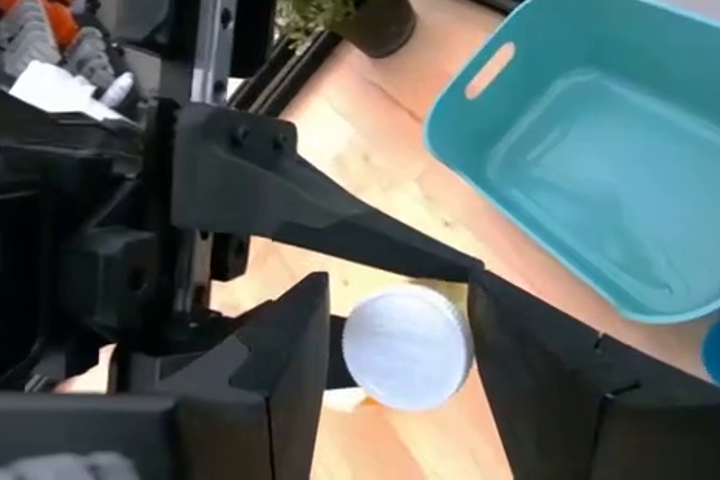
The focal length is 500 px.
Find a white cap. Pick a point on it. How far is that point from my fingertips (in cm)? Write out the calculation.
Where the fingertips would meet: pixel (395, 290), depth ≈ 10.9 cm
White cap: pixel (405, 331), depth ≈ 10.0 cm
Forward = object depth − fingertip depth = 10.0 − 10.9 = -0.9 cm
Right of the fingertips ≈ 0.1 cm
Down from the fingertips ≈ 0.7 cm
Straight-line distance = √(forward² + right² + down²) = √((-0.9)² + 0.1² + 0.7²) = 1.1 cm
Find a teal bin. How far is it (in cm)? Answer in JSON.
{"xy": [646, 138], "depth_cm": 32.7}
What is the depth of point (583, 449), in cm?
6.2
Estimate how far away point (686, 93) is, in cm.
30.6
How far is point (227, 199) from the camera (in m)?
0.121
